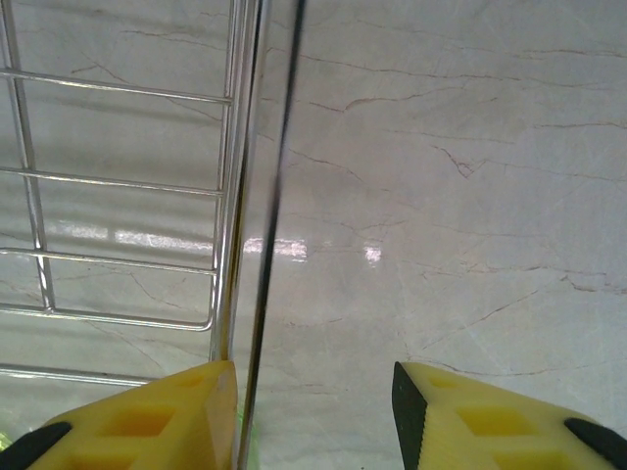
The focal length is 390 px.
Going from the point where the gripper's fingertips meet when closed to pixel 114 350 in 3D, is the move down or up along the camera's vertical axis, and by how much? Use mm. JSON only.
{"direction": "down", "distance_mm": 22}

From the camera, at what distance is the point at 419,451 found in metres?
0.073

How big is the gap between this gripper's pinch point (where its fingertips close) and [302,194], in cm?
8.5

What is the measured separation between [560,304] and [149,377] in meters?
0.213

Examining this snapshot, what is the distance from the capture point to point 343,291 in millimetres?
181

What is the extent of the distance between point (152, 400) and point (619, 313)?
8.78 inches

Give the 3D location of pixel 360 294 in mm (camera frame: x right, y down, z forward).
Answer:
(24, 27, 182)

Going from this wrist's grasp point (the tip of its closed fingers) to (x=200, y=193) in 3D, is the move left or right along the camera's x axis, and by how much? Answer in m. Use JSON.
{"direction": "left", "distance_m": 0.046}

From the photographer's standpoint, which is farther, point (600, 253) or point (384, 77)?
point (600, 253)

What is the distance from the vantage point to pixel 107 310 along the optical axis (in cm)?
18.2

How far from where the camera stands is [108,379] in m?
0.200

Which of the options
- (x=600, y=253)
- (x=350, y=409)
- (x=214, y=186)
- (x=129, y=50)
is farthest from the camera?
(x=350, y=409)

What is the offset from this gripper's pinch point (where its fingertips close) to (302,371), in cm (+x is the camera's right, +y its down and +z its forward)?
(-0.5, 3.6, 11.0)

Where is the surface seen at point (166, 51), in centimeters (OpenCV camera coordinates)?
(-5.0, -6.5, 13.4)

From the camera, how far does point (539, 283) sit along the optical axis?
0.600 ft

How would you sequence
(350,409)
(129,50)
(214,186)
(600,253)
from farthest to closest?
(350,409) > (600,253) > (214,186) > (129,50)

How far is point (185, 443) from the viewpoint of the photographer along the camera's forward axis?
60mm

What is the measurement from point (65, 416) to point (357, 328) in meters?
0.142

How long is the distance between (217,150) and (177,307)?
7.9 centimetres

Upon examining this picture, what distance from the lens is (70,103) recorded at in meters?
0.140

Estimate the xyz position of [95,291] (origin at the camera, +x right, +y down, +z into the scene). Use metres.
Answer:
(-0.099, 0.025, 0.177)

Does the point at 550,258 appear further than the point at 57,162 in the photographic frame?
Yes

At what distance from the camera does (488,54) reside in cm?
13.8

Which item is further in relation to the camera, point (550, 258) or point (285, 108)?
point (550, 258)

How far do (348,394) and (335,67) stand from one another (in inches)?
6.52

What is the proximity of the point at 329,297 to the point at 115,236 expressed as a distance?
99mm

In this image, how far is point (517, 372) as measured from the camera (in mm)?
208
